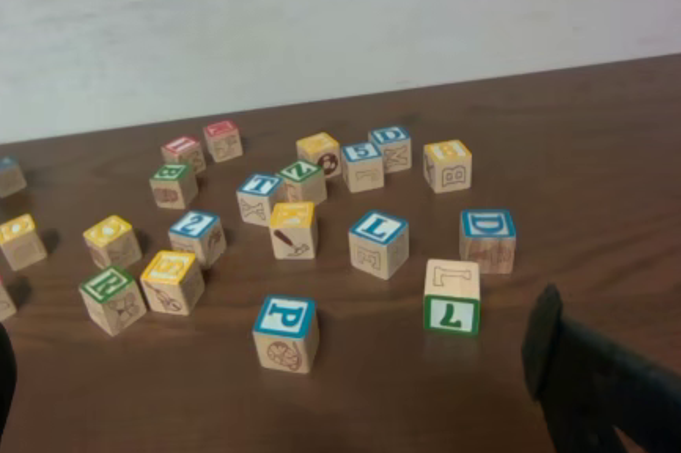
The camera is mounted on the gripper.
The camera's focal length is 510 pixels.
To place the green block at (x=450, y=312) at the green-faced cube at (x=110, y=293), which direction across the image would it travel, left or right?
Left.

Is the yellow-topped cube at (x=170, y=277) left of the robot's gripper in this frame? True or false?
True.

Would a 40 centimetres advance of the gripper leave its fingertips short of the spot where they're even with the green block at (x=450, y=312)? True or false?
False.

